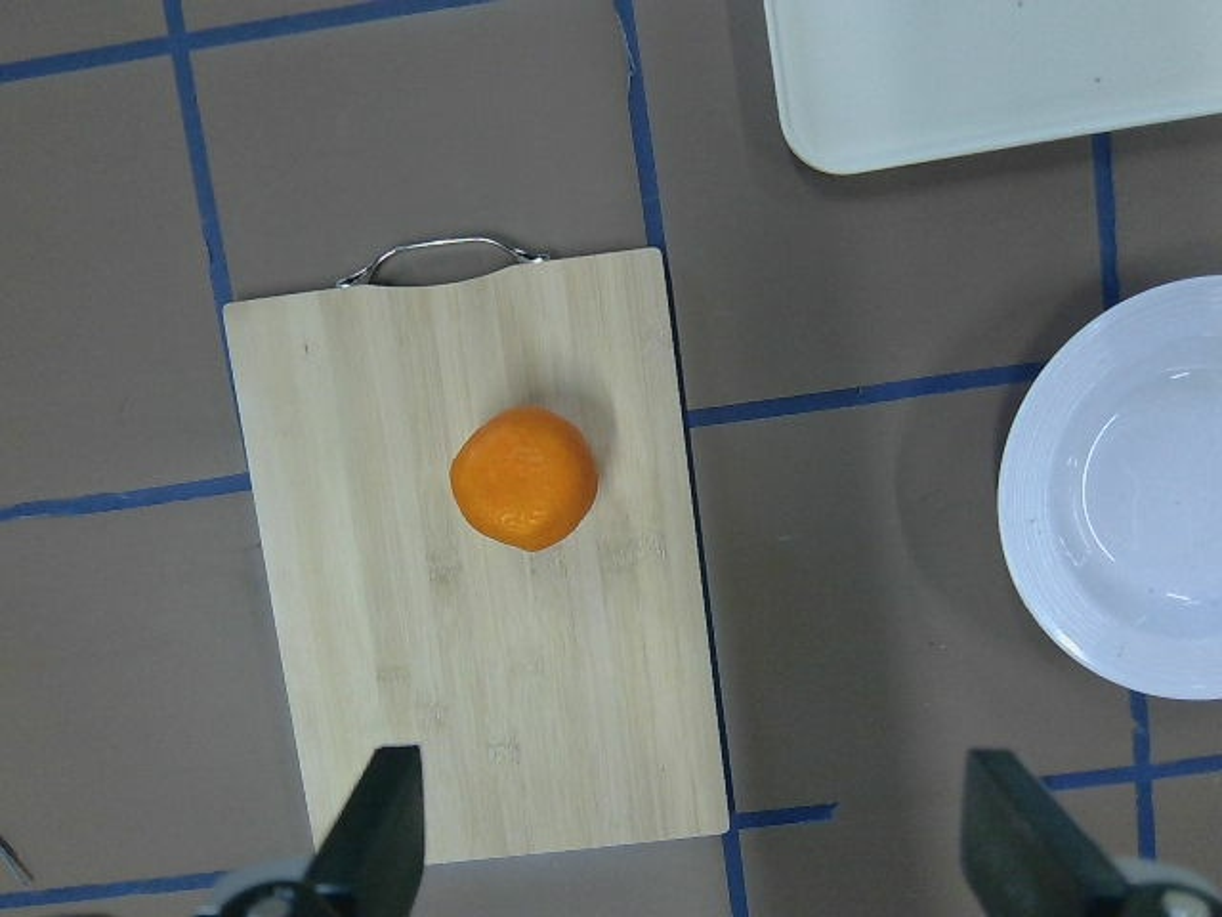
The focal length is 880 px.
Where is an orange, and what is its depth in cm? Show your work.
Location: (522, 478)
Edges: (475, 529), (578, 426)
Size in the image = √((578 − 475)² + (529 − 426)²) = 146 px
True size ≈ 7.3 cm
Depth = focal length × true size / size in the image = 880 × 7.3 / 146 = 44.0 cm
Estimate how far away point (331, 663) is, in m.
0.508
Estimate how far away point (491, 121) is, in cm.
47.7
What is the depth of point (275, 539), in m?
0.501
